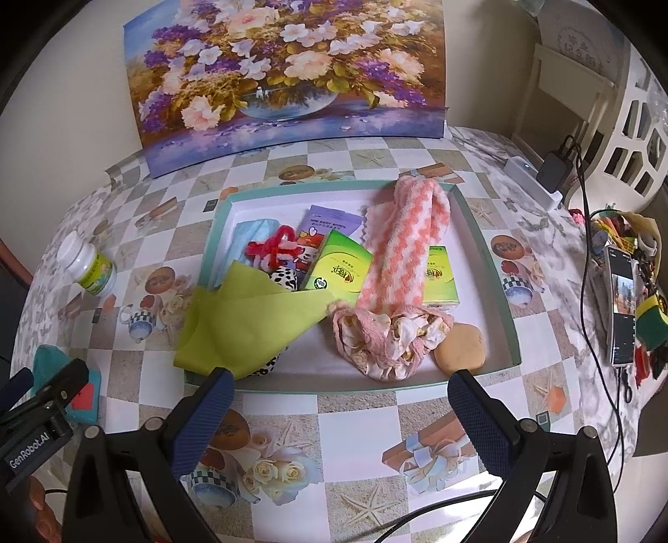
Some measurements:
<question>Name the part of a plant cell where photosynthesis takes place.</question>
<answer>The chloroplast</answer>
<question>I need to know which of the pink striped towel located at (405, 247) and the green cloth located at (251, 321) is farther from the camera. Answer in a sentence.</question>
<answer>It would be the pink striped towel.</answer>
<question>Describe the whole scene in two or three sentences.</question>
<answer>A shallow tray with a pale green rim sits on a table with a checked, patterned cover, holding folded fabrics, small boxes and a scrunchie. A colourful painting of flowers leans against the wall behind it, and a white bottle lies to the left. Black gripper fingers reach in from the bottom, while a phone, cables and other clutter are on the right.</answer>
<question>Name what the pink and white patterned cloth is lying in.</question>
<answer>A shallow tray</answer>
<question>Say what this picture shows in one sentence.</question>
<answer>A robot gripper faces a table where a tray of cloths, small boxes and other items sits in front of a flower painting.</answer>
